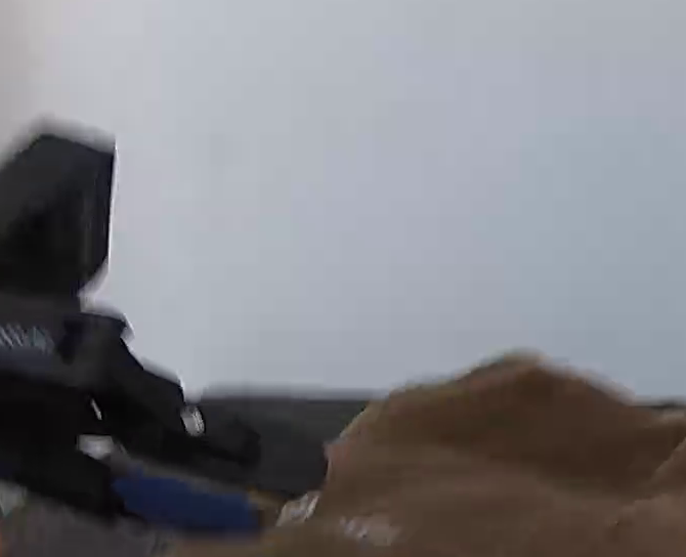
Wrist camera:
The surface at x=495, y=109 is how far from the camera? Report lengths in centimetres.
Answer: The camera is 52.1cm from the surface at x=495, y=109.
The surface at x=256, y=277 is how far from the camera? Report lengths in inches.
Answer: Approximately 28.2in.
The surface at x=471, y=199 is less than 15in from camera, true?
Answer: No
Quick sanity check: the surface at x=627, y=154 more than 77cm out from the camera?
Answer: No
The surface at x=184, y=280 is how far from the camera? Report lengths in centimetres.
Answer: That's 78.2cm.
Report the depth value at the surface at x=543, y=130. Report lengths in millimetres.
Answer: Looks like 503mm.
